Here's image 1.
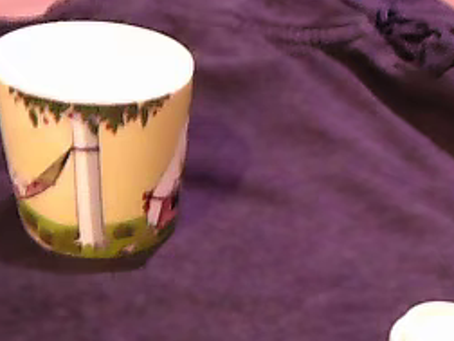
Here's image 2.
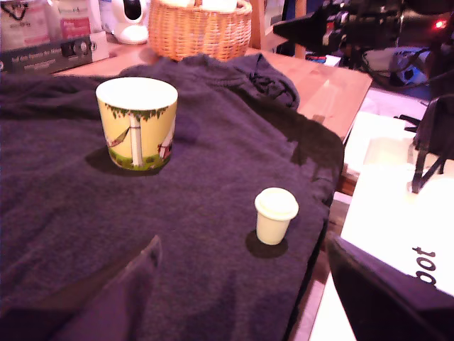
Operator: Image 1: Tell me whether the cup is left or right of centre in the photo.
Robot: Left
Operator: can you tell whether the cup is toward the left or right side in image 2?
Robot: Left
